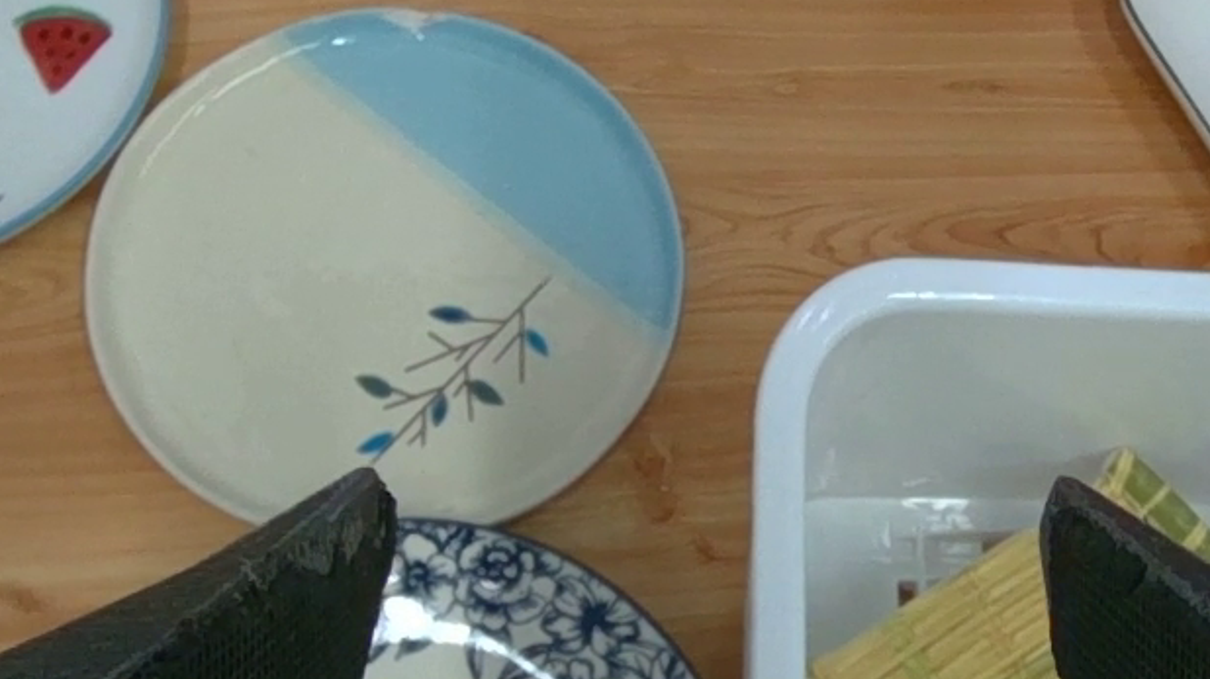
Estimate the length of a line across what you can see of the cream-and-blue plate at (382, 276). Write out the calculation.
Physical size ≈ 20.9 cm
Edge pixels: (89, 263), (682, 268)
Size in pixels = √((682 - 89)² + (268 - 263)²) = 593 px
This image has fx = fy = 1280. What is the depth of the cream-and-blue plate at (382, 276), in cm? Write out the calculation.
Depth = focal length × physical size / size in pixels = 1280 × 20.9 / 593 = 45.1 cm
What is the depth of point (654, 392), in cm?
46.5
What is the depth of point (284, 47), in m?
0.48
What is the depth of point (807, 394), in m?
0.29
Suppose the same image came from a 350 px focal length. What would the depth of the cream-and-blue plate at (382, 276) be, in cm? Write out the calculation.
Depth = focal length × physical size / size in pixels = 350 × 20.9 / 593 = 12.3 cm
